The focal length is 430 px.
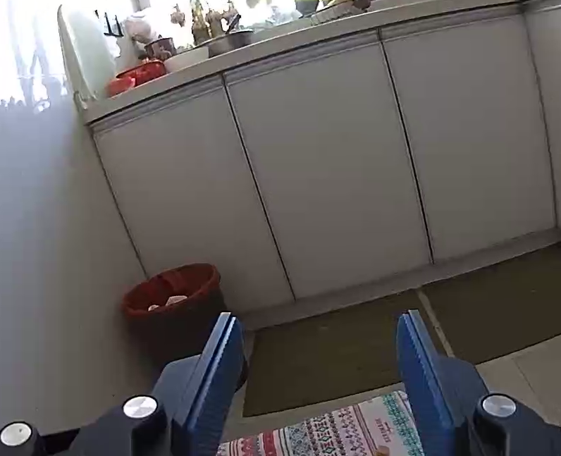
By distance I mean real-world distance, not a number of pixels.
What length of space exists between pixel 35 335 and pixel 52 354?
57 millimetres

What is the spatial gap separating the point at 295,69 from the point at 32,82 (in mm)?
639

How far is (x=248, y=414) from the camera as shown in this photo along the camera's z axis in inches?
37.68

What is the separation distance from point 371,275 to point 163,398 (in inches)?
45.17

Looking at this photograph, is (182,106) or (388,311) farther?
(388,311)

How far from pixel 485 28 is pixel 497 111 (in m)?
0.22

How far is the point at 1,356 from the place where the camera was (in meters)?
0.60

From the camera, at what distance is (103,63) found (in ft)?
3.93

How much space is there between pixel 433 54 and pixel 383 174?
335mm

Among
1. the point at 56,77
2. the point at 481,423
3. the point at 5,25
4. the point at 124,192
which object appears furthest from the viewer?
the point at 124,192

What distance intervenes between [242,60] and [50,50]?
0.51 meters

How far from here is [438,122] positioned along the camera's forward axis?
3.373 ft

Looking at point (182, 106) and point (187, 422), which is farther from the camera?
point (182, 106)

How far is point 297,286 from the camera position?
1.22 metres

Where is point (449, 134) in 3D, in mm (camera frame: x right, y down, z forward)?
(432, -239, 1036)

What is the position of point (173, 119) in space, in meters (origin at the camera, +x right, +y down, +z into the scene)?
(-0.280, -0.276, 1.072)

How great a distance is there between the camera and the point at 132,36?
1.48 m

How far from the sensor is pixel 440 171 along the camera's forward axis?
107.2 centimetres

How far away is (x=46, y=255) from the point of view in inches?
31.60

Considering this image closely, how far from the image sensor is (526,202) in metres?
1.08

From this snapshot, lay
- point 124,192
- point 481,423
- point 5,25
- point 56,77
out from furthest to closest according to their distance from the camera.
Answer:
point 124,192 → point 56,77 → point 5,25 → point 481,423

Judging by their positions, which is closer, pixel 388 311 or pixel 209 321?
pixel 209 321

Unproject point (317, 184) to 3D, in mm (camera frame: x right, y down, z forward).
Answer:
(94, -112, 1106)
